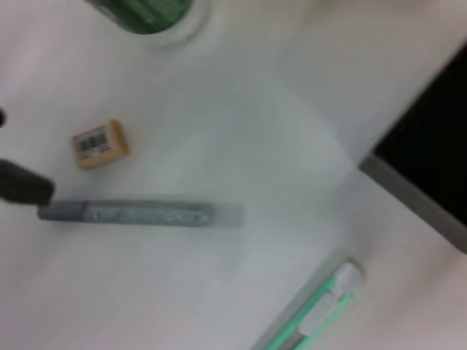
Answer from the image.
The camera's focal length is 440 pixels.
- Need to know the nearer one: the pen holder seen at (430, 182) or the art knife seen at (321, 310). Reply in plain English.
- Depth-wise, of the pen holder seen at (430, 182) and the art knife seen at (321, 310), the nearer is the pen holder.
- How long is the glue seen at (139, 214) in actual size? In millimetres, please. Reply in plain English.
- The longest side of the glue seen at (139, 214) is approximately 113 mm.
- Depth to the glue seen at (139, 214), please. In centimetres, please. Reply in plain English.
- Seen from the camera, the glue seen at (139, 214) lies at a depth of 26.8 cm.
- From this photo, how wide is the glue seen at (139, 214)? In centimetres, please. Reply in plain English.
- The span of the glue seen at (139, 214) from edge to edge is 1.5 cm.
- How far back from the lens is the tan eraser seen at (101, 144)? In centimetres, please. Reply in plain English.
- The distance between the lens and the tan eraser seen at (101, 144) is 27.5 cm.
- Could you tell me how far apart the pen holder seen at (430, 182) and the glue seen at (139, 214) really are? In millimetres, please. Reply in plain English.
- The pen holder seen at (430, 182) and the glue seen at (139, 214) sit about 174 mm from each other.
